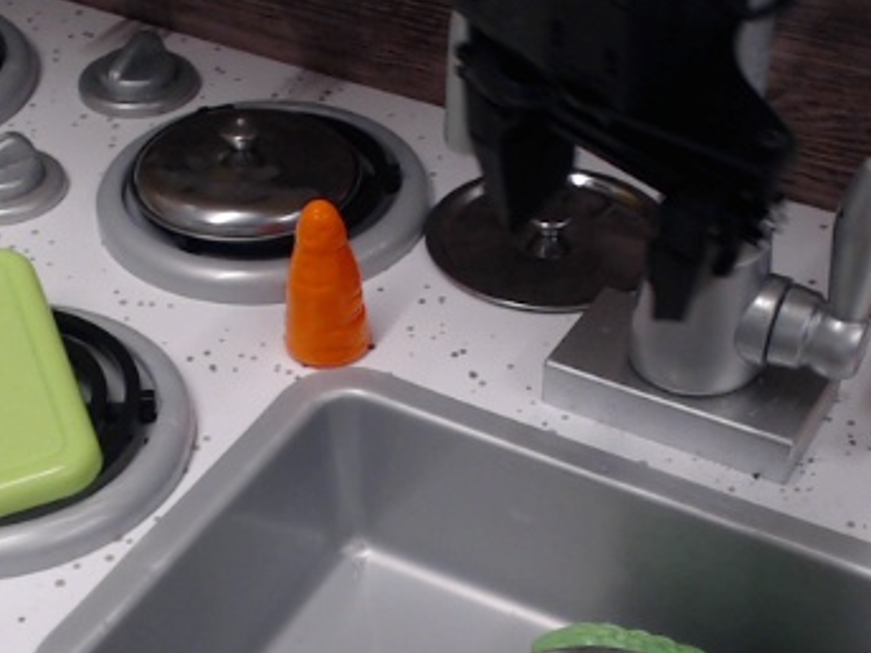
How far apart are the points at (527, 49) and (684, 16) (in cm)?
4.1
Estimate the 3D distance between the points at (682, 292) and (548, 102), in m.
0.061
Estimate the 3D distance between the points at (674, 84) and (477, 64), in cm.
5.8
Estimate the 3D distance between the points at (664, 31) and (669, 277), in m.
0.065
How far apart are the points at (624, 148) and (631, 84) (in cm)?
2.9
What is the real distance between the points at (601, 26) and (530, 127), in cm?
6.3
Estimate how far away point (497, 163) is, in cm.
42.0
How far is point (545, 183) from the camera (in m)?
0.439
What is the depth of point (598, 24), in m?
0.354
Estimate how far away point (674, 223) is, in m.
0.380
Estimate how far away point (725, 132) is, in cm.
36.1
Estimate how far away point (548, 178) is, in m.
0.438
